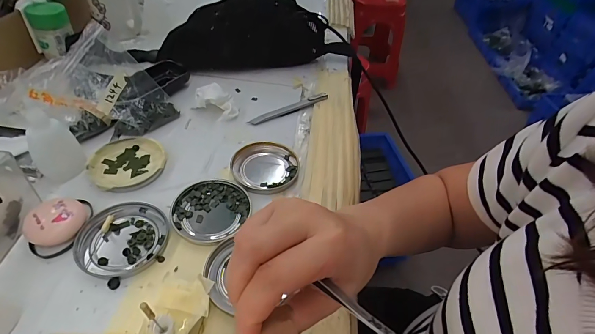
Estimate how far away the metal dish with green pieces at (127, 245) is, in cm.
31.6
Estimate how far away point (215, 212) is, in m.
0.344
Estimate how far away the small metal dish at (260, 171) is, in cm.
39.8
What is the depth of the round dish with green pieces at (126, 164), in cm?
38.2
